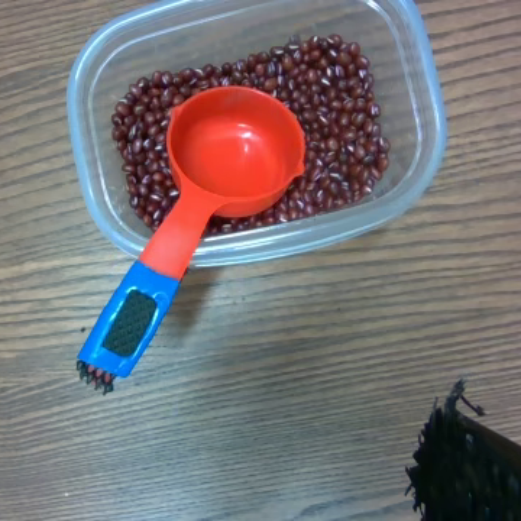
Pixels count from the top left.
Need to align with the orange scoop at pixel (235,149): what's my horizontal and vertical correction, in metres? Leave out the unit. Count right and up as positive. [+0.019, +0.021]
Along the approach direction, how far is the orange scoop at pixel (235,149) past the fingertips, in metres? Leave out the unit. 0.174
